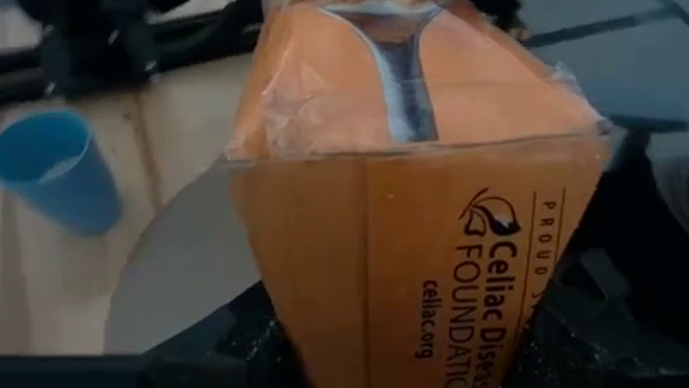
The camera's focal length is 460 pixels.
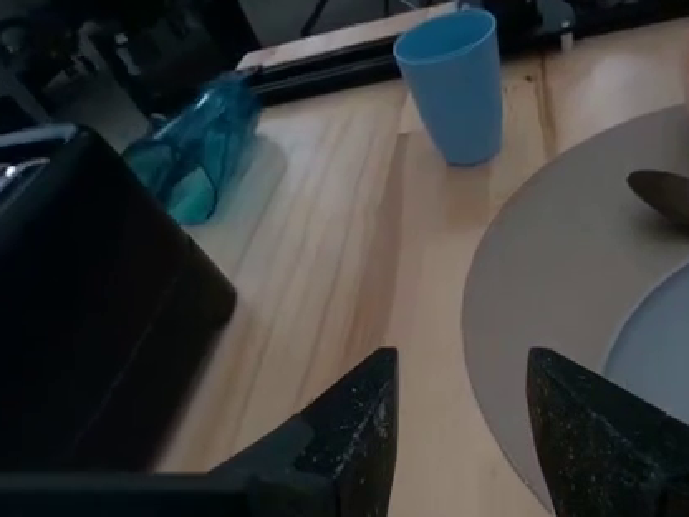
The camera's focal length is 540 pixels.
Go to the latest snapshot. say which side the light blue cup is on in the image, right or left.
Right
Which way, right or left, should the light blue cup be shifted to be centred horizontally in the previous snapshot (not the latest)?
Right
